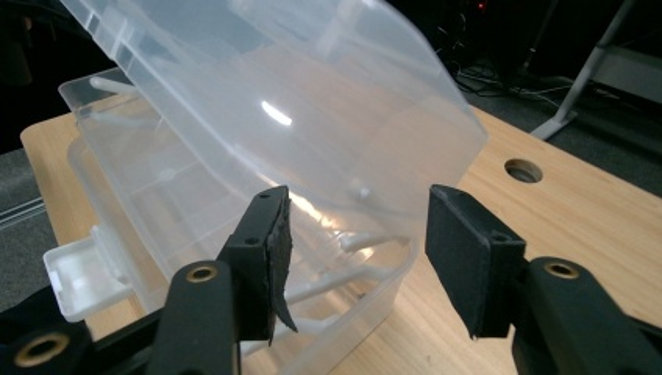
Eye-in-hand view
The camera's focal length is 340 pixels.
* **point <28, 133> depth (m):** 0.52
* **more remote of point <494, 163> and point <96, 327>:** point <494, 163>
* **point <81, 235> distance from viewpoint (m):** 0.38
